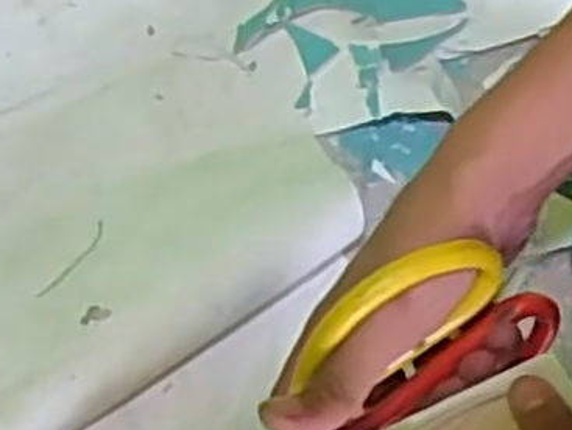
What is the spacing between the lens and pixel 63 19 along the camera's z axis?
2.134 feet

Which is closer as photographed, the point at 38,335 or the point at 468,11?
the point at 38,335

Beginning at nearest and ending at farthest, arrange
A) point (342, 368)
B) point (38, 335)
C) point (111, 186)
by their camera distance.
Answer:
point (342, 368) → point (38, 335) → point (111, 186)

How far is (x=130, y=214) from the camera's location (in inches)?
23.63

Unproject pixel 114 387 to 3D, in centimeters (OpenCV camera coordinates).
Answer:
(-8.4, 8.4, 54.5)

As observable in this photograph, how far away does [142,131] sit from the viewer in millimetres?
630

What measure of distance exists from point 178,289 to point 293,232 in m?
0.066

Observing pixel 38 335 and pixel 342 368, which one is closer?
pixel 342 368

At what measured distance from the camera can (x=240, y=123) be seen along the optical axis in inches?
24.76

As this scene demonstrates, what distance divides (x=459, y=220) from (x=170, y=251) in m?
0.198

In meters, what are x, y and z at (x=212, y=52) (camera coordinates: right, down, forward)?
(-0.042, -0.093, 0.647)

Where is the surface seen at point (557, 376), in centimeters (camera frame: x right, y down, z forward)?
(10.3, 6.1, 42.4)

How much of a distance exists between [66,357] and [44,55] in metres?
0.193

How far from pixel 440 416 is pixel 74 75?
1.019ft

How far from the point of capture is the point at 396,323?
41.4 centimetres

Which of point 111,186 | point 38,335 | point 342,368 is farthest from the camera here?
point 111,186

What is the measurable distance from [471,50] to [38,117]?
0.820ft

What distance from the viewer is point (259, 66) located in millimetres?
643

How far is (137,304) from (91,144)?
0.378ft

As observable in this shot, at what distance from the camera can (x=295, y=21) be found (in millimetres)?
644

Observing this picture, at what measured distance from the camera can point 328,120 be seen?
0.632 meters

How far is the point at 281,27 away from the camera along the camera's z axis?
64.4 cm
